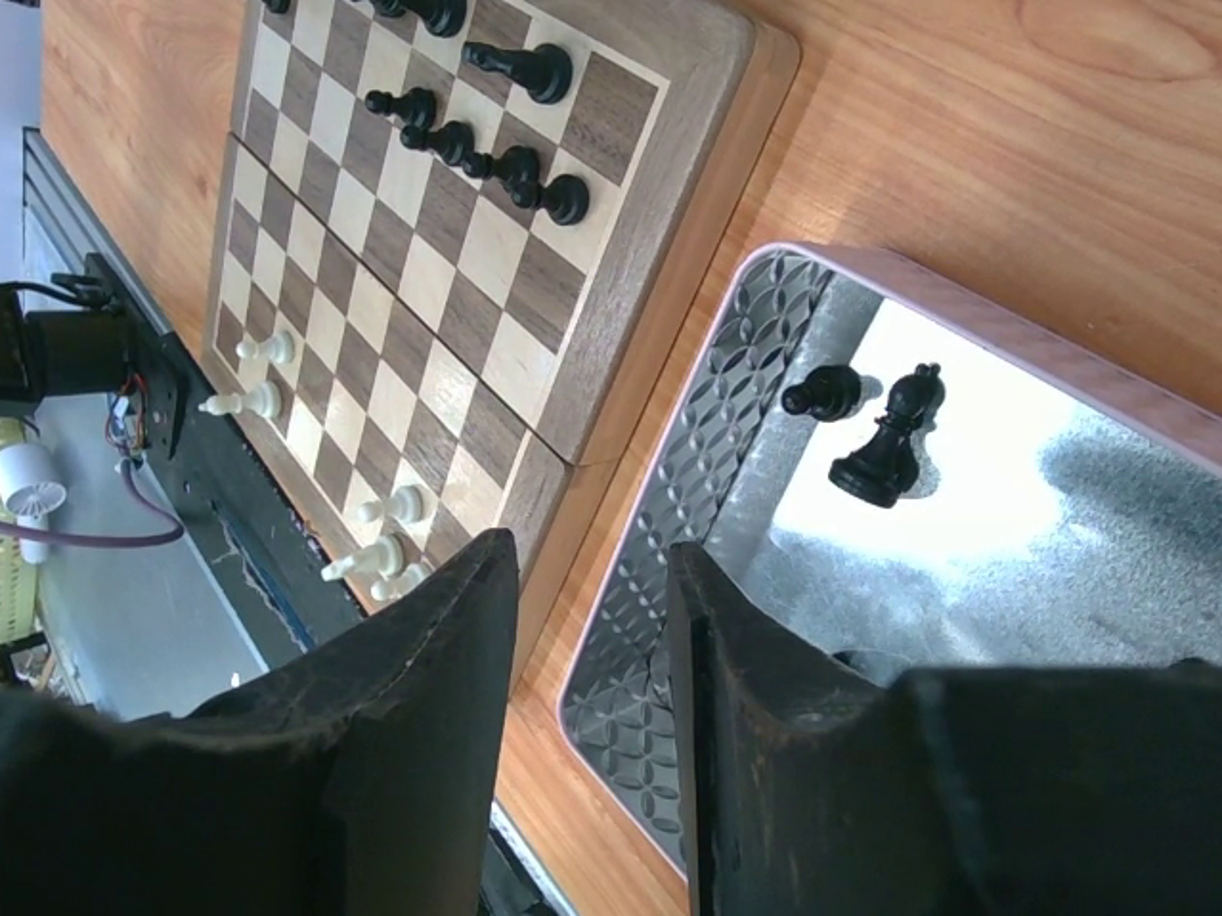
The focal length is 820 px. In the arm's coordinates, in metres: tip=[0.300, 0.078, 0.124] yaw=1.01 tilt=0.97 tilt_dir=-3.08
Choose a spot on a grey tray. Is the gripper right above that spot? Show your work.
Grey tray: pixel (1110, 534)
Spot straight below the gripper: (824, 483)
Error right in the image ≈ 0.064 m
Error up in the image ≈ -0.007 m
Image right, in the arm's axes = (cos(yaw), sin(yaw)) = (cos(1.01), sin(1.01)) = (0.532, 0.847)
Image up, in the arm's axes = (-sin(yaw), cos(yaw)) = (-0.847, 0.532)
Move = error right × image right + error up × image up = 0.064 × (0.532, 0.847) + (-0.007) × (-0.847, 0.532) = (0.040, 0.050) m
New position = tip + move = (0.300, 0.078) + (0.040, 0.050) = (0.340, 0.128) m
Distance to move = √(0.040² + 0.050²) = 0.064 m
Lined up (within 0.02 m)? 0.064 ≥ 0.02, so no
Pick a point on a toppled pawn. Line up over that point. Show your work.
Toppled pawn: pixel (377, 559)
Spot straight below the gripper: (824, 483)
Error right in the image ≈ -0.205 m
Error up in the image ≈ -0.055 m
Image right, in the arm's axes = (cos(yaw), sin(yaw)) = (cos(1.01), sin(1.01)) = (0.532, 0.847)
Image up, in the arm's axes = (-sin(yaw), cos(yaw)) = (-0.847, 0.532)
Move = error right × image right + error up × image up = -0.205 × (0.532, 0.847) + (-0.055) × (-0.847, 0.532) = (-0.062, -0.203) m
New position = tip + move = (0.300, 0.078) + (-0.062, -0.203) = (0.238, -0.125) m
Distance to move = √((-0.062)² + (-0.203)²) = 0.212 m
Lined up before the move (within 0.02 m)? 0.212 ≥ 0.02, so no
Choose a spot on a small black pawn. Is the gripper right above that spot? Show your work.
Small black pawn: pixel (412, 106)
Spot straight below the gripper: (824, 483)
Error right in the image ≈ -0.161 m
Error up in the image ≈ 0.122 m
Image right, in the arm's axes = (cos(yaw), sin(yaw)) = (cos(1.01), sin(1.01)) = (0.532, 0.847)
Image up, in the arm's axes = (-sin(yaw), cos(yaw)) = (-0.847, 0.532)
Move = error right × image right + error up × image up = -0.161 × (0.532, 0.847) + 0.122 × (-0.847, 0.532) = (-0.189, -0.071) m
New position = tip + move = (0.300, 0.078) + (-0.189, -0.071) = (0.111, 0.007) m
Distance to move = √((-0.189)² + (-0.071)²) = 0.202 m
Lined up (within 0.02 m)? 0.202 ≥ 0.02, so no
